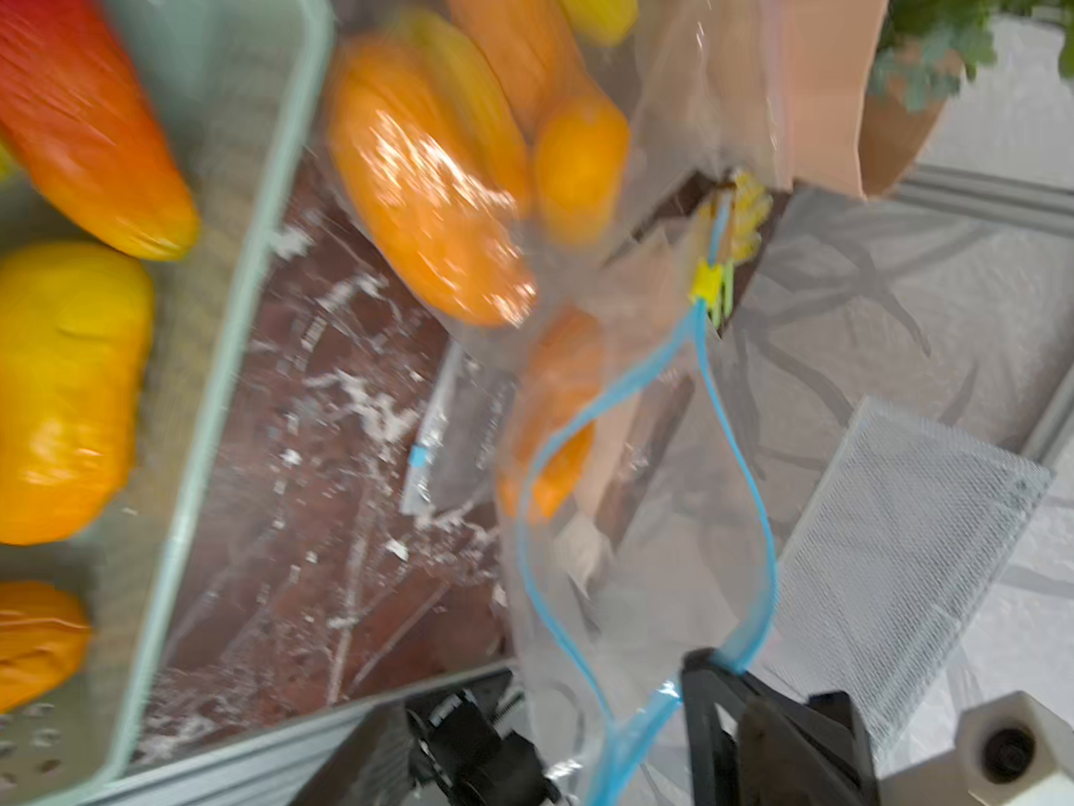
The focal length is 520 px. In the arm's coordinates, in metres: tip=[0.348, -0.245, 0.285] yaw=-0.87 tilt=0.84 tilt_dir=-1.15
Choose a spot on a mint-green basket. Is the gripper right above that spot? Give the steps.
Mint-green basket: pixel (225, 38)
Going straight down, the gripper lands at: (165, 314)
Offset right in the image: about 0.067 m
Offset up in the image: about 0.084 m
Image right, in the arm's axes = (cos(yaw), sin(yaw)) = (cos(-0.87), sin(-0.87)) = (0.645, -0.764)
Image up, in the arm's axes = (-sin(yaw), cos(yaw)) = (0.764, 0.645)
Move = offset right * image right + offset up * image up = 0.067 * (0.645, -0.764) + 0.084 * (0.764, 0.645) = (0.107, 0.003) m
New position = tip + move = (0.348, -0.245) + (0.107, 0.003) = (0.455, -0.242) m
Distance to move = sqrt(0.107^2 + 0.003^2) = 0.107 m
Lined up (within 0.02 m)? 0.107 >= 0.02, so no
